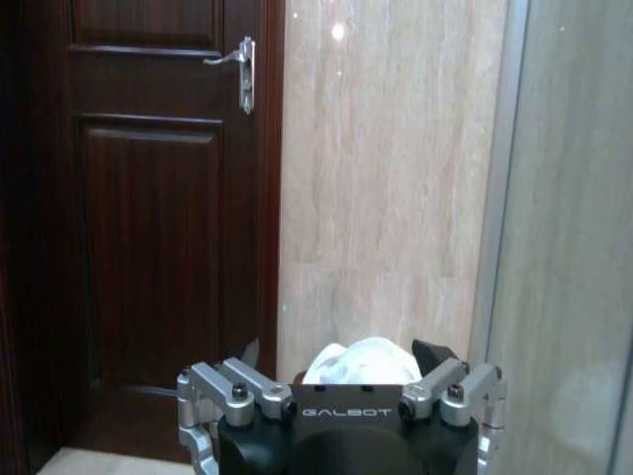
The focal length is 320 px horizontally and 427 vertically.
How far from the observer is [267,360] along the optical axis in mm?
854

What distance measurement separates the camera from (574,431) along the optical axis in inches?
19.07

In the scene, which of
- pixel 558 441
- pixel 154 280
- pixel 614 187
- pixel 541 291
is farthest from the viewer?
pixel 154 280

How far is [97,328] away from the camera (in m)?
1.004

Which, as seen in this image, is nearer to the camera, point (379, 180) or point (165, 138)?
point (379, 180)

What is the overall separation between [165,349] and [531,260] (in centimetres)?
100.4

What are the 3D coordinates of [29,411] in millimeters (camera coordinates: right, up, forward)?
(-898, -387, 978)

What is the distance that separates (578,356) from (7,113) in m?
1.348

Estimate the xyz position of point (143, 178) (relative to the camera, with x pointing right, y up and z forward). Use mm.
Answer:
(-518, 141, 931)

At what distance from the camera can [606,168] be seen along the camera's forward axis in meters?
0.470

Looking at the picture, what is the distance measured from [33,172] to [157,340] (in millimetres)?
511

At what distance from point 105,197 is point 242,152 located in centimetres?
43.1

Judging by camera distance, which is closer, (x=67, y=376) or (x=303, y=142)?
(x=303, y=142)

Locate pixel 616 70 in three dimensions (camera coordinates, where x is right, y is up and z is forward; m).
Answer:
(0.437, 0.191, 0.475)

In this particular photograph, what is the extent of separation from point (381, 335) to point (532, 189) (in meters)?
0.420

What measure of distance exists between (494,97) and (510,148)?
102 millimetres

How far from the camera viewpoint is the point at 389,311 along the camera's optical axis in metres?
0.820

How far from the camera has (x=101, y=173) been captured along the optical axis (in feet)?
3.067

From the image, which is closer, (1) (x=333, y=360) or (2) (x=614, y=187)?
(2) (x=614, y=187)

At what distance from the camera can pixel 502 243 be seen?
725 mm

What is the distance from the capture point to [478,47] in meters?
0.739

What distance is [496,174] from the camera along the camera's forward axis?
0.738m

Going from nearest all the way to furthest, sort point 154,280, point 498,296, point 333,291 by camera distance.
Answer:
point 498,296 → point 333,291 → point 154,280
